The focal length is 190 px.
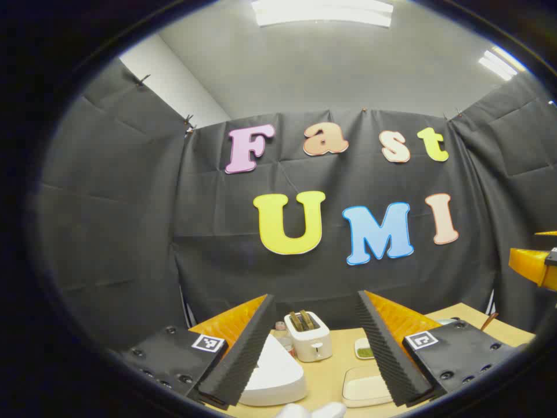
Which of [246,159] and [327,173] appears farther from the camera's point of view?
[246,159]

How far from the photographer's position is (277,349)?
1.472 ft

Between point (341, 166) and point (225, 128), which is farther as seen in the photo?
point (225, 128)

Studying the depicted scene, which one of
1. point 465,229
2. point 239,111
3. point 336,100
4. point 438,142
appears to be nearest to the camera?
point 465,229

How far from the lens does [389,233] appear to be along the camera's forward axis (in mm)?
795

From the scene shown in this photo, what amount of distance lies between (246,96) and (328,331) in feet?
10.003

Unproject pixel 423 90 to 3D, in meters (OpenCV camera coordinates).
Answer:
(1.863, -1.942, 1.431)

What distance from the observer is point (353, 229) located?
839mm

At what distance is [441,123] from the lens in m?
0.826

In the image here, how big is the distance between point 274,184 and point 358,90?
2153mm

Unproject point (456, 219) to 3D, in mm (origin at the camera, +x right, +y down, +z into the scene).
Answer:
(1014, 64, 697)

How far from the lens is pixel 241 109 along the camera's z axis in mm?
2497

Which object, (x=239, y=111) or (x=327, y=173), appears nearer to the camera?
(x=327, y=173)

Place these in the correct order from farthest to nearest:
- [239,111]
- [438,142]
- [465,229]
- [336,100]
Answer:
[239,111] → [336,100] → [438,142] → [465,229]

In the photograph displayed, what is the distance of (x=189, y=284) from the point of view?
3.055 feet

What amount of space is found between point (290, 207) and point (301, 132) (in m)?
0.544

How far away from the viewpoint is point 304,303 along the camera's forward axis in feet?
2.698

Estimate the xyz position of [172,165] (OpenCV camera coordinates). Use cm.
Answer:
(-71.6, -31.7, 105.4)

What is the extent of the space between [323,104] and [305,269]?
2.485 m

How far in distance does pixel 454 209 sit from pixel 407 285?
59.0cm

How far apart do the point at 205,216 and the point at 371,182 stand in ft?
3.102

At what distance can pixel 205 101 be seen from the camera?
2056 mm

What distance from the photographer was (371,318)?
9.4 cm
